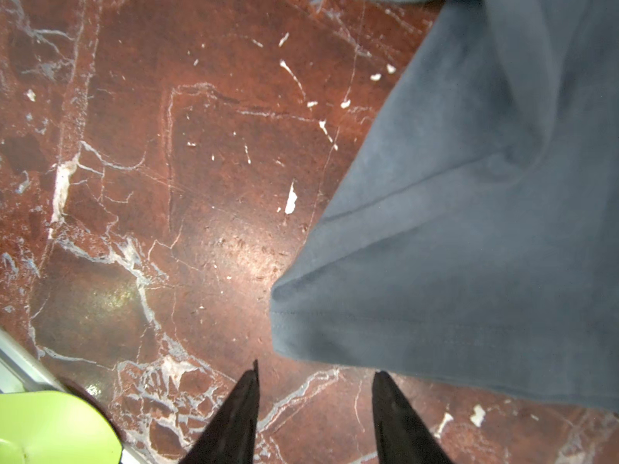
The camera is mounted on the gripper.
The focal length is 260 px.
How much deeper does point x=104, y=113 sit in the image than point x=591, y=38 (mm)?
Something like 55 mm.
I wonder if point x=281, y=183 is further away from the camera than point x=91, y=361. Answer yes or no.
no
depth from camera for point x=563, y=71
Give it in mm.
About 88 mm from the camera.
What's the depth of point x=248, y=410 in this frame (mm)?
Roughly 79 mm.
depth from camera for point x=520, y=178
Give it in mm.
It's 95 mm away.
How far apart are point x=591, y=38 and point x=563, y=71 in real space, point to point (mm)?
Best guess: 11 mm.
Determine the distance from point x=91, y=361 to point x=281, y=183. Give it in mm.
164 mm or so.
